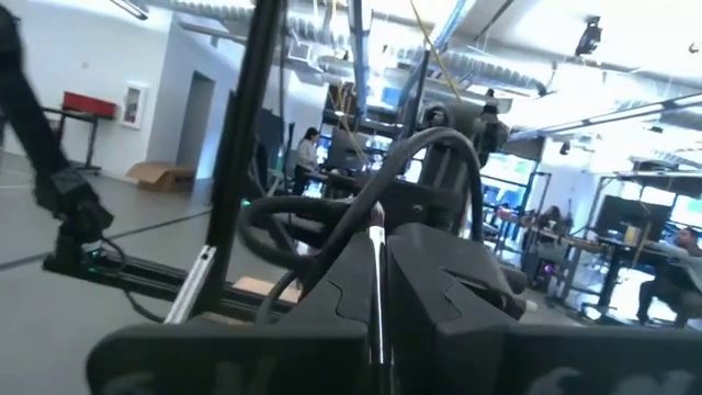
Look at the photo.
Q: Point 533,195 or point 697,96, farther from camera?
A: point 533,195
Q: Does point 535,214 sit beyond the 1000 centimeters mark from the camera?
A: nope
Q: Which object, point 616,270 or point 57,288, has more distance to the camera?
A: point 616,270
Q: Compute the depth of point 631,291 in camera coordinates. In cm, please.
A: 385
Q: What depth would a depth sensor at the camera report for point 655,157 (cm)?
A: 429
